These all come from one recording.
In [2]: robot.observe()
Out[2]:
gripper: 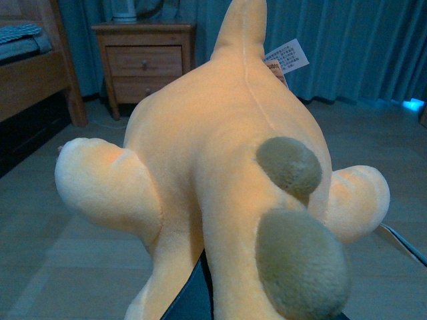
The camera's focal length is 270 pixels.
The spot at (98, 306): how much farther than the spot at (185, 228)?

Approx. 0.518m.

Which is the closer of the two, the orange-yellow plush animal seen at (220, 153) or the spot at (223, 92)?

The orange-yellow plush animal seen at (220, 153).

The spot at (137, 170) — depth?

Approx. 0.121m.

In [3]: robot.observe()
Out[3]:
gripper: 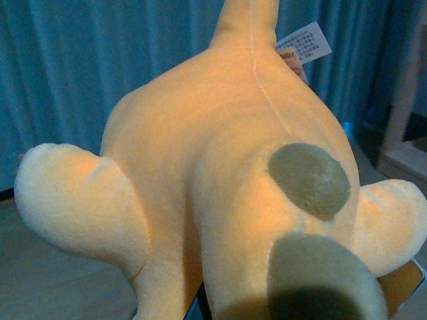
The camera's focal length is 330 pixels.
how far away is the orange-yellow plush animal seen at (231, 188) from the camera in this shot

Approx. 0.069m.

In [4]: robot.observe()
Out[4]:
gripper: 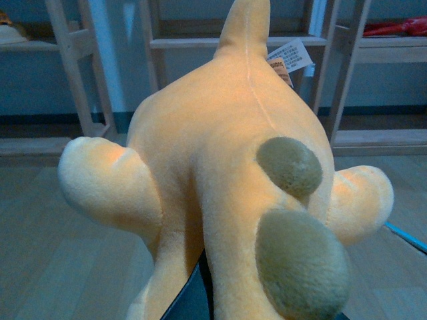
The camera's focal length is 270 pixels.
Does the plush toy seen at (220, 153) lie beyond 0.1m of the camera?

No.

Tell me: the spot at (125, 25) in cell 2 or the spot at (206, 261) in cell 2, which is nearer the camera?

The spot at (206, 261) in cell 2.

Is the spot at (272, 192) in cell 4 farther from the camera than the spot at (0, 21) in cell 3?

No.

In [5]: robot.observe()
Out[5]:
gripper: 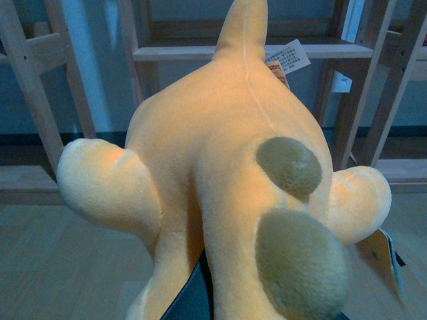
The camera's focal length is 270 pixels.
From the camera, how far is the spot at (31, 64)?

Approx. 0.684m.

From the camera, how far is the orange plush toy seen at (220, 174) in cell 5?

Approx. 0.076m.

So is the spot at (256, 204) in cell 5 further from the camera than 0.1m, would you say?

No.

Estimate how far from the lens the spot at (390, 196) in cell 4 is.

Approx. 0.147m.

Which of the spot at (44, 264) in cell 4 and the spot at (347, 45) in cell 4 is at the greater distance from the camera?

The spot at (347, 45) in cell 4.

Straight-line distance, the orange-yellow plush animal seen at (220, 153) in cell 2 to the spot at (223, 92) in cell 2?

Approx. 0.052m.

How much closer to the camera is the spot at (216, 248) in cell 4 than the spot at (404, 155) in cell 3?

1.011m.

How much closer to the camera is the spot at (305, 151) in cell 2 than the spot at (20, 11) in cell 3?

0.720m.

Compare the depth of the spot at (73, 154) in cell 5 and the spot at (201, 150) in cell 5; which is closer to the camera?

The spot at (201, 150) in cell 5.

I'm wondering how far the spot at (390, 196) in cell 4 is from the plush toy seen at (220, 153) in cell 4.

Approx. 0.119m.

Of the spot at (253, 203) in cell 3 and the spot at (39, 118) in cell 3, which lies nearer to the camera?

The spot at (253, 203) in cell 3.

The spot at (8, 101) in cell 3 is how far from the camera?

Approx. 0.855m.

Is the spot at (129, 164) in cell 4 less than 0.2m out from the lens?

Yes.

